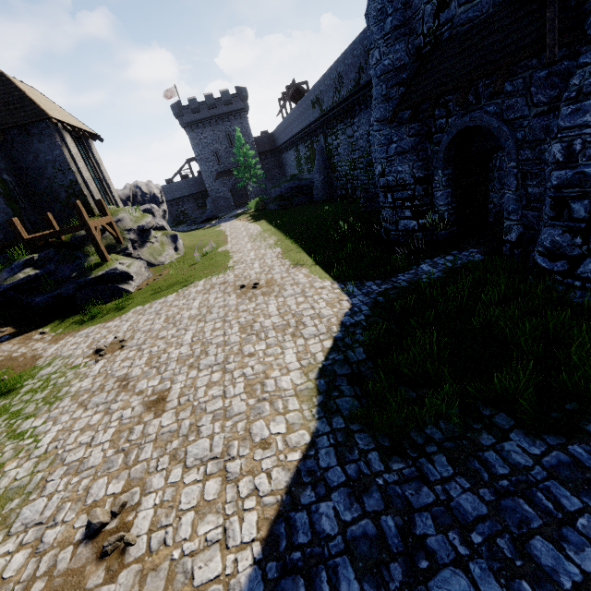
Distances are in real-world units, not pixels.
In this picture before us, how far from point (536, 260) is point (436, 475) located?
6.55 metres

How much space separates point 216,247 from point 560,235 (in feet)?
62.6

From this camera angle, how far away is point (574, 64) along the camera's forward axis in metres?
6.29

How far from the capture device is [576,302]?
639cm

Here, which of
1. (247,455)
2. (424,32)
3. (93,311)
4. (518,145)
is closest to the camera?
(247,455)

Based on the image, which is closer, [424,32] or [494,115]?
[494,115]

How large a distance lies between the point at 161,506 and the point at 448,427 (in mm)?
4554

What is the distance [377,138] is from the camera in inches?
505

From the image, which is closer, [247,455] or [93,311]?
[247,455]

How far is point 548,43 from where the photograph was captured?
5.68m

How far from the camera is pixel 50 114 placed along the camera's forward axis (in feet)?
56.1

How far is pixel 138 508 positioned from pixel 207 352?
4.03m

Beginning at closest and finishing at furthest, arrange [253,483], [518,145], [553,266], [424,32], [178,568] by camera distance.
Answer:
1. [178,568]
2. [253,483]
3. [553,266]
4. [518,145]
5. [424,32]

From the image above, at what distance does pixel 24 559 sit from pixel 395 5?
55.7 ft

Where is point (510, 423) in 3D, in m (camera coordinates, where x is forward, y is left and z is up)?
(4.56, -3.31, -1.97)

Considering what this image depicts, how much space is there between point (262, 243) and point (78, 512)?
16.4 meters

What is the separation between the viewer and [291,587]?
3168mm

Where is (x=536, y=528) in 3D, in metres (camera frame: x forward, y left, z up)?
(3.34, -2.72, -2.63)

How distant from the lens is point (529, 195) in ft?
26.7

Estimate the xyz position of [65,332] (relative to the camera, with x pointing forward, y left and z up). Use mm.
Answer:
(12562, 9795, -1590)

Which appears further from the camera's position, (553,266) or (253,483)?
(553,266)

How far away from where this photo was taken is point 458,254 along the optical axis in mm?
10477

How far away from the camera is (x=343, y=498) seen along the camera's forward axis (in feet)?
12.9
